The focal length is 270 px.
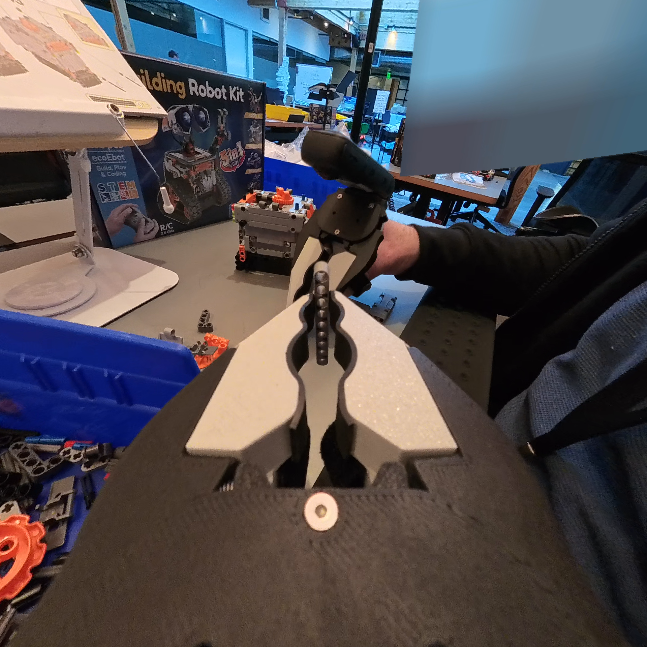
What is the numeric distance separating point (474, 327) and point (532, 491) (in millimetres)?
310

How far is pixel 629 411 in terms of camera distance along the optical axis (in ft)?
0.503

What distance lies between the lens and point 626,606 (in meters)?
0.128

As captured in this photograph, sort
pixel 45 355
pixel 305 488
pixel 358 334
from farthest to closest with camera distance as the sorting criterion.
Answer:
1. pixel 305 488
2. pixel 45 355
3. pixel 358 334

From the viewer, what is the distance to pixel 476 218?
3032 mm

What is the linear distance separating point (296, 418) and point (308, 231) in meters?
0.266

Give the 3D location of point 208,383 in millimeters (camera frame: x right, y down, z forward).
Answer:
(-34, 18, 80)

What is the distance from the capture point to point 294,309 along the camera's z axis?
116 millimetres

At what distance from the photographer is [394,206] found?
7.613 feet

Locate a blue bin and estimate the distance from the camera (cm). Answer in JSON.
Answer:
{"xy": [87, 378], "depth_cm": 15.4}

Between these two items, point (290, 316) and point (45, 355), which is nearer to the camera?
point (290, 316)

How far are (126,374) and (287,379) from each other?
12.0 cm

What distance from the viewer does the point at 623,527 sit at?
0.459 feet

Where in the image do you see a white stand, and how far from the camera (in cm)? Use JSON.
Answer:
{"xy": [87, 276], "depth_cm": 33.5}

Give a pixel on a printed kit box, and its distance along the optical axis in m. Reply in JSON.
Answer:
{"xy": [196, 154], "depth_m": 0.435}

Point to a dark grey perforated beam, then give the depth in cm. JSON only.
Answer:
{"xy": [321, 318], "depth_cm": 13.6}

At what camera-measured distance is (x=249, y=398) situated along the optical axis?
0.248ft

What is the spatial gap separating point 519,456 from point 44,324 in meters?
0.201

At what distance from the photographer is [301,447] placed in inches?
7.91

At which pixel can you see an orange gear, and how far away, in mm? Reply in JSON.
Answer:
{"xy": [19, 556], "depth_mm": 131}

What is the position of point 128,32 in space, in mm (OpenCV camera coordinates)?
(-3192, -4761, 4437)

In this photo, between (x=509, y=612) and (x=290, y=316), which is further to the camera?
(x=290, y=316)

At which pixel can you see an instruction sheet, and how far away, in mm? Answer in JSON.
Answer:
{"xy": [56, 52], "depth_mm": 242}
